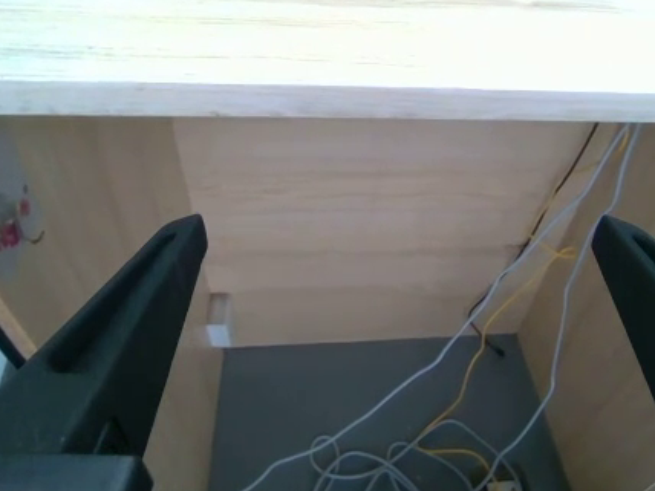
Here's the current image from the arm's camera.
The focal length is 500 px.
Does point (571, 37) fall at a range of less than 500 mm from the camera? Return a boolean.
true

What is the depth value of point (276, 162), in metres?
0.858 m

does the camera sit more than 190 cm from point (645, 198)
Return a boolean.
false

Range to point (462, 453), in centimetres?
107.1 cm

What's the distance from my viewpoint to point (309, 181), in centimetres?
88.9 cm

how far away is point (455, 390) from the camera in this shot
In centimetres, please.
115.6 cm

